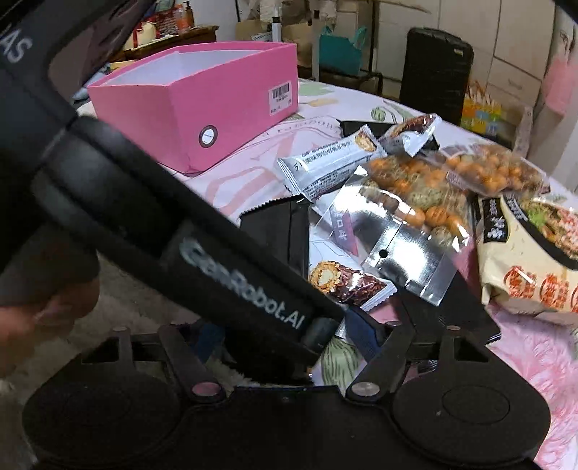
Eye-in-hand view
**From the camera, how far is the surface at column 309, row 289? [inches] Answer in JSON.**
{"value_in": 3.1}

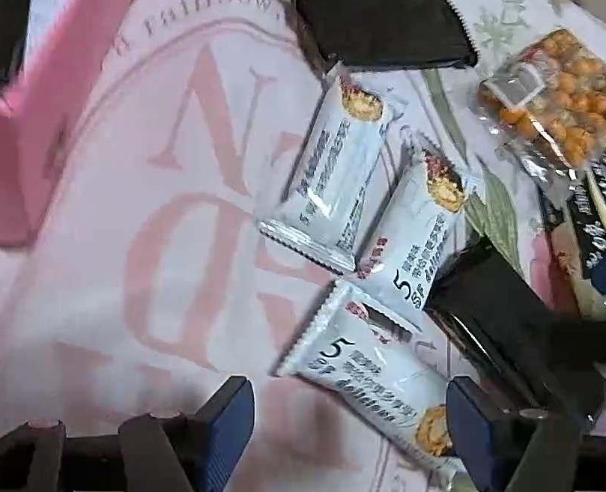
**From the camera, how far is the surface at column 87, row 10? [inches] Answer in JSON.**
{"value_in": 5.8}

